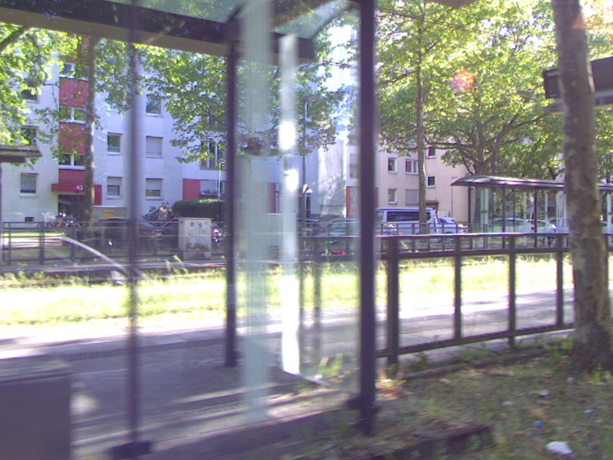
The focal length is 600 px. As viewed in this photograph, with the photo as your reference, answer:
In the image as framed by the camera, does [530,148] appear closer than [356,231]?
No

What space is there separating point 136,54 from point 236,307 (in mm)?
6216

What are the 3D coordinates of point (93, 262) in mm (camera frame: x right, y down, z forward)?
(-4379, 655, 11900)

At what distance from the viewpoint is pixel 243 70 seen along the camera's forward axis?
283 cm

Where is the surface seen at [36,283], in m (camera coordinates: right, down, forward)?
(-4.94, 0.95, 10.50)

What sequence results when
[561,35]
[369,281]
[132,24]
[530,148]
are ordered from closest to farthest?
[132,24]
[369,281]
[561,35]
[530,148]

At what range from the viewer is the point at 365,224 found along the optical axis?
328cm

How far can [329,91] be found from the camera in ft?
71.9

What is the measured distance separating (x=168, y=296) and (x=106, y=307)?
119 cm

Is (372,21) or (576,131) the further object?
(576,131)

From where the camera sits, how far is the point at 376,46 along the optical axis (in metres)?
3.23

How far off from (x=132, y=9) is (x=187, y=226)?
12916 mm

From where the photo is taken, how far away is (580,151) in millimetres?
5086

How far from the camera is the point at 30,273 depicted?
1079 centimetres

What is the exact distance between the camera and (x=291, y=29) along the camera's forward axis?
3.75m

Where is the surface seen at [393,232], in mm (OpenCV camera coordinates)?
(635, 17, 4669)

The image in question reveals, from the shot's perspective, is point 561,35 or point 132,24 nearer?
point 132,24

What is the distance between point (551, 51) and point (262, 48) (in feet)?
10.2

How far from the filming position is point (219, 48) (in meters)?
4.65

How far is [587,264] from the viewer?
5.12 meters

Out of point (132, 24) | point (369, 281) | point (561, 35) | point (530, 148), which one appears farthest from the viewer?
point (530, 148)

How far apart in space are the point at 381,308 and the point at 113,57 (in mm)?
2727

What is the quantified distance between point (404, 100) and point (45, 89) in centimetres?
2136
